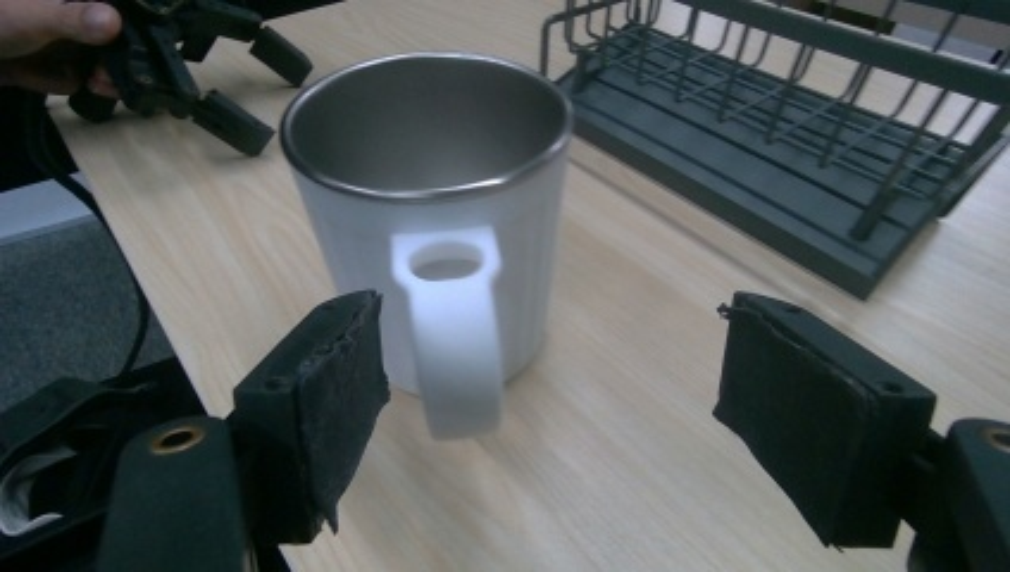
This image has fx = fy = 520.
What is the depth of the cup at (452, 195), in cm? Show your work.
True size ≈ 12.5 cm
Edge pixels: (400, 56), (518, 371)
Size in pixels = √((518 − 400)² + (371 − 56)²) = 336 px
Depth = focal length × true size ÷ size in pixels = 520 × 12.5 ÷ 336 = 19.3 cm
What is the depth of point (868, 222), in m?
0.236
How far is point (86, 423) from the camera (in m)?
0.297
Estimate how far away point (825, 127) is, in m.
0.279
